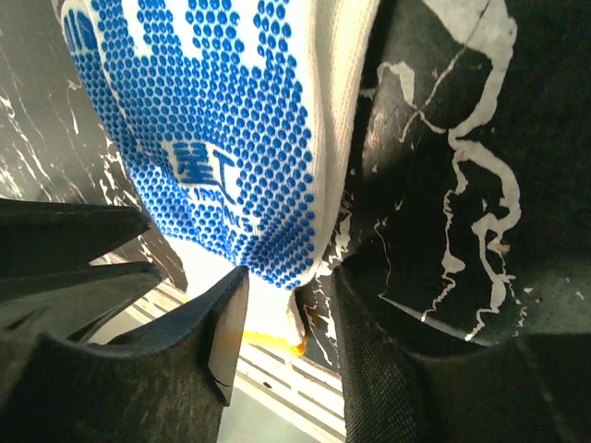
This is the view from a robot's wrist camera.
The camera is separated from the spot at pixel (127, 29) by 12.7 centimetres.
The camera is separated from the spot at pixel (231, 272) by 13.4 centimetres.
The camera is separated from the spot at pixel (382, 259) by 13.2 centimetres.
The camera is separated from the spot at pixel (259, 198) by 12.5 centimetres.
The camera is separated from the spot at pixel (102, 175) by 24.1 centimetres.
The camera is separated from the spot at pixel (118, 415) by 4.9 centimetres.
